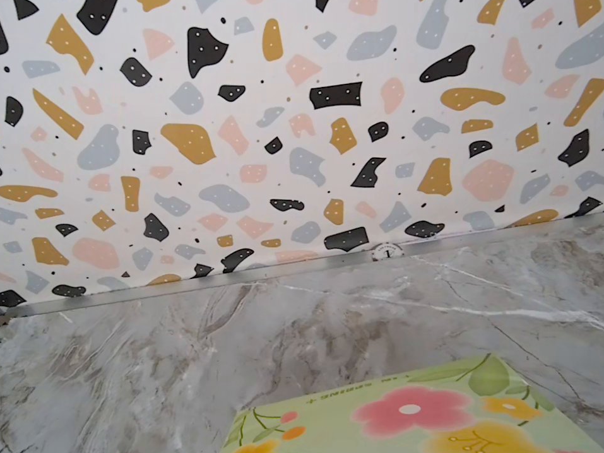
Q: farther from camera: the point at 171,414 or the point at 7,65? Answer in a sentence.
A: The point at 171,414 is the more distant one.
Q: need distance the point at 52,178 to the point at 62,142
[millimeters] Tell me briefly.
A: Around 49 mm.
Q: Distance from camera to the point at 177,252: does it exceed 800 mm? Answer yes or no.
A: No
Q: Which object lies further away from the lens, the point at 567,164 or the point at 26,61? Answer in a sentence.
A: The more distant is the point at 567,164.
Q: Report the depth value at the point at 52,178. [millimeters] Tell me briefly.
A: 449 mm from the camera.
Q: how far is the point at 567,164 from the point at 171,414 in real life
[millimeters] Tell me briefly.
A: 524 mm or so.
